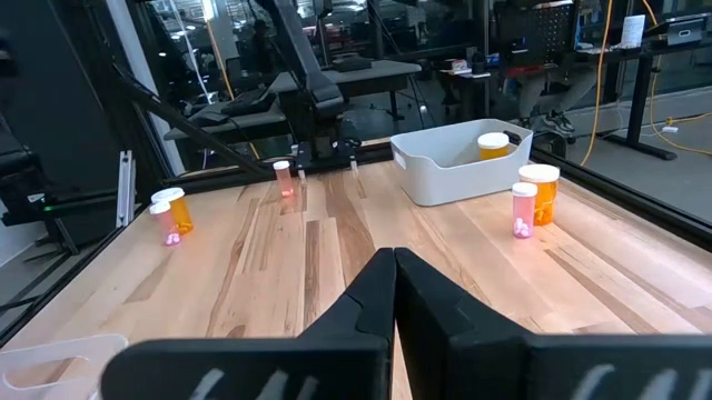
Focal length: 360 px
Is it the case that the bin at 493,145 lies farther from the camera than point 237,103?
no
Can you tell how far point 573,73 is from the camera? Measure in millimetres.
2631 millimetres
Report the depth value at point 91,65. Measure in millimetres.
610 millimetres
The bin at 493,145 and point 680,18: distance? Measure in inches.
97.2 inches
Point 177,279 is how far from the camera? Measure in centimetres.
44.3 centimetres
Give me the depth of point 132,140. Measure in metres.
0.673 metres
